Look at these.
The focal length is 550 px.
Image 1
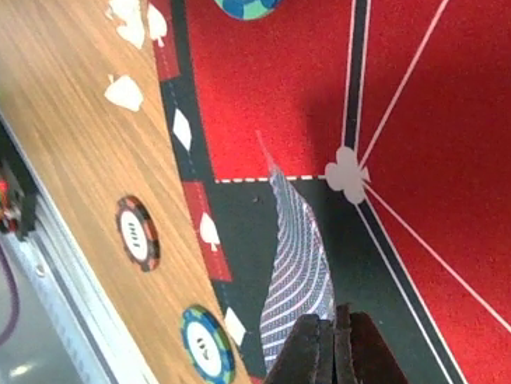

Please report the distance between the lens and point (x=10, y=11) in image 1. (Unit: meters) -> 0.357
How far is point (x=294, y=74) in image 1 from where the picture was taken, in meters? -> 0.161
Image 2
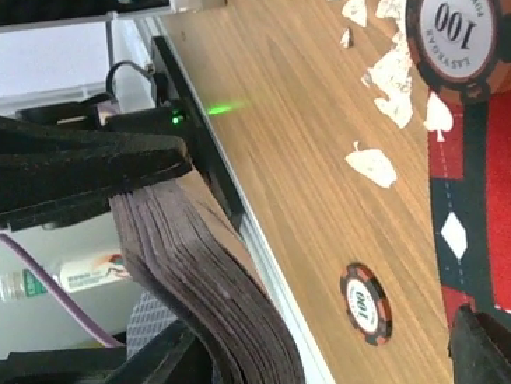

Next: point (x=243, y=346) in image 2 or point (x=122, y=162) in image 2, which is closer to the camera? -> point (x=243, y=346) in image 2
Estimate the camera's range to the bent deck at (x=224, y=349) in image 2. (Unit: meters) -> 0.090
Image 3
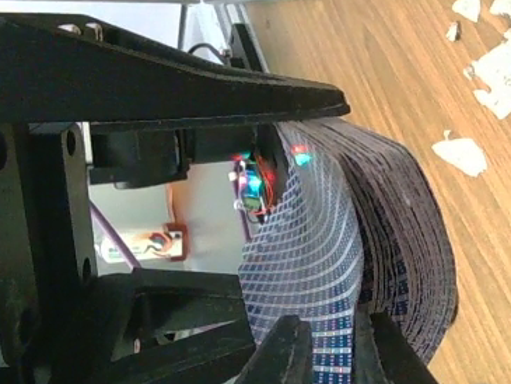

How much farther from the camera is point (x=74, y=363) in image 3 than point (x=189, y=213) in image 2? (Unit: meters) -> 0.033
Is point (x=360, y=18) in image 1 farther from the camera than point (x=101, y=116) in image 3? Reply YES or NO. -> YES
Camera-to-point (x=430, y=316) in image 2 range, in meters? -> 0.213
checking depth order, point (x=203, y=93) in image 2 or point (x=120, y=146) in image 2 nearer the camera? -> point (x=120, y=146) in image 2
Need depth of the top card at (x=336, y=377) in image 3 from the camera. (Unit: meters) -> 0.104
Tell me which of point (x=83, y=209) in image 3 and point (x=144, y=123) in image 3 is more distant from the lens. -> point (x=83, y=209) in image 3
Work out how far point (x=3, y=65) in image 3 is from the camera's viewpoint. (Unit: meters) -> 0.103
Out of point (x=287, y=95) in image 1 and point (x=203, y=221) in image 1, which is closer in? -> point (x=287, y=95) in image 1
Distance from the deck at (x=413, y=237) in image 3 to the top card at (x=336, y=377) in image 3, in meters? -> 0.030
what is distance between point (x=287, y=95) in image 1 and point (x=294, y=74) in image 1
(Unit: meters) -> 0.008
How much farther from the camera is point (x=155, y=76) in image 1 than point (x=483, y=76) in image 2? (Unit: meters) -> 0.109
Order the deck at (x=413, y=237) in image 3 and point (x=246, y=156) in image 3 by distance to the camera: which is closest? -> deck at (x=413, y=237) in image 3
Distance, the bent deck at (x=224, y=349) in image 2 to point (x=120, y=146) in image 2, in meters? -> 0.054
